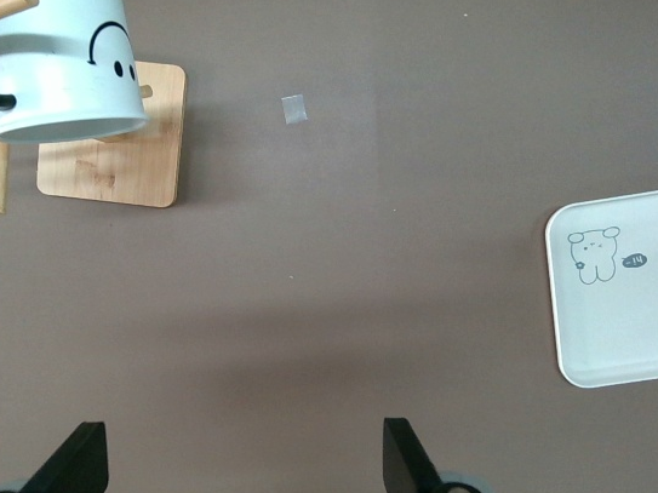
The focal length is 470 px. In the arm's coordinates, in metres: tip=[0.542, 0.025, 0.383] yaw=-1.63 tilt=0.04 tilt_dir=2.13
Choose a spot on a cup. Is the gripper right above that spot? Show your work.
Cup: at (57, 59)
Where the gripper would land: (281, 269)
Offset right in the image ≈ -0.112 m
Offset up in the image ≈ 0.159 m
Image right, in the arm's axes = (cos(yaw), sin(yaw)) = (cos(-1.63), sin(-1.63)) = (-0.059, -0.998)
Image up, in the arm's axes = (-sin(yaw), cos(yaw)) = (0.998, -0.059)
Move = offset right · image right + offset up · image up = -0.112 · (-0.059, -0.998) + 0.159 · (0.998, -0.059) = (0.165, 0.102) m
Target = tip + move = (0.542, 0.025) + (0.165, 0.102) = (0.707, 0.127) m
Length of the move = √(0.165² + 0.102²) = 0.194 m
Lined up (within 0.02 m)? 0.194 ≥ 0.02, so no
